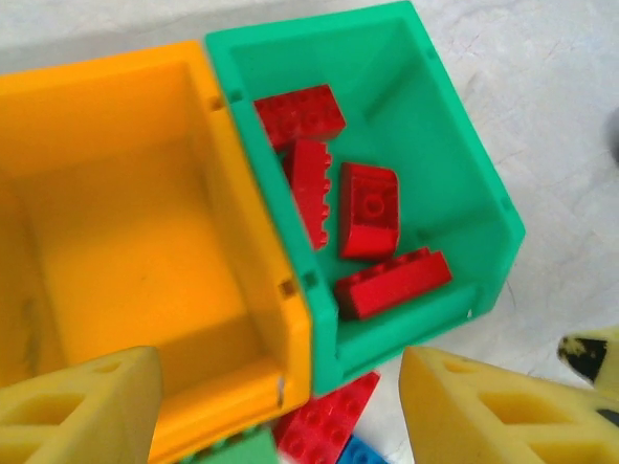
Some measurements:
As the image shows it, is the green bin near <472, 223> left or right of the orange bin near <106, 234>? right
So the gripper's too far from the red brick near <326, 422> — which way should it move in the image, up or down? down
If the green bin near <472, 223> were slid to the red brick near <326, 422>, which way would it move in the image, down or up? down
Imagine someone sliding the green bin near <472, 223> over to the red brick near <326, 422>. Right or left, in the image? left
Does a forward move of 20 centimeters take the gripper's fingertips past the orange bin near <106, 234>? Yes
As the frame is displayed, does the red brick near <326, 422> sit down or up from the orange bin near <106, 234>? down
